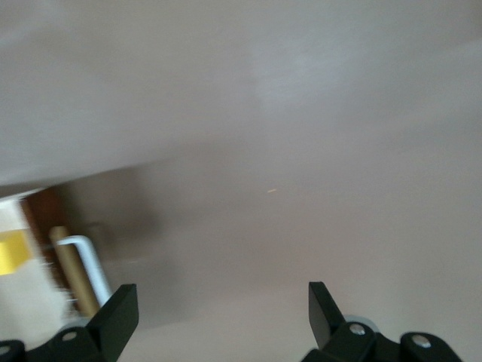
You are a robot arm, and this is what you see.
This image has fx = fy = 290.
[request] Relative to my fingertips, how far to the side is the yellow block (centimeters)?
[reply] Left: 32.6 cm
[request] Would the hand remain short of the yellow block following a 10 cm forward move along its axis? (yes/no)
[reply] Yes
